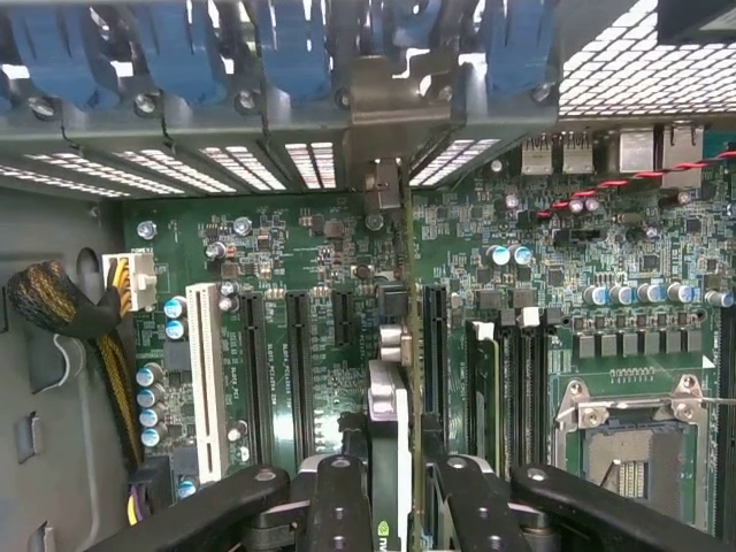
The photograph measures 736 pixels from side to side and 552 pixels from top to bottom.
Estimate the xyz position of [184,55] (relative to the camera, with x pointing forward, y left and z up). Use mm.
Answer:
(78, 32, 39)

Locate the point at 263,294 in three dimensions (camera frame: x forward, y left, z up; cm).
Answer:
(20.3, 4.6, -0.6)

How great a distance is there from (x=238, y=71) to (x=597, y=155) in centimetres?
16.4

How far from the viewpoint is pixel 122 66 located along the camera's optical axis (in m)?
0.088

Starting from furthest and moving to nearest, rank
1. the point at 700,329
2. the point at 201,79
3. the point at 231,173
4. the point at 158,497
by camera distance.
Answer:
the point at 700,329 → the point at 158,497 → the point at 231,173 → the point at 201,79

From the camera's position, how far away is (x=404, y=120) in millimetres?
96

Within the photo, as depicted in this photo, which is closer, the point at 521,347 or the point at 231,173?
the point at 231,173

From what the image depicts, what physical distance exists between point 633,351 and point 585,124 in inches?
4.20

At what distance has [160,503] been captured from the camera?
0.196 m

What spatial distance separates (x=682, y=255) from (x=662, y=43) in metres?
0.167

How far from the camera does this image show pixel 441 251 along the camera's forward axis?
0.207 metres

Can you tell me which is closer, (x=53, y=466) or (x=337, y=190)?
(x=53, y=466)

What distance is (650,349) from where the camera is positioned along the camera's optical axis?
0.686 feet

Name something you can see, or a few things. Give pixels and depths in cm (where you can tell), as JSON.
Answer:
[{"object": "blue latches", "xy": [289, 47], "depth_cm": 7.9}, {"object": "gpu", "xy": [388, 397]}, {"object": "motherboard", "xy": [289, 254], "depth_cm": 20.3}]

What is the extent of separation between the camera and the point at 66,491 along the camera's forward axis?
0.163m

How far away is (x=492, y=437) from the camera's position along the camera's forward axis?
0.684 ft

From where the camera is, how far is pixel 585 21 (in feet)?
0.306

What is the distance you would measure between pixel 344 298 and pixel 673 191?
155 millimetres
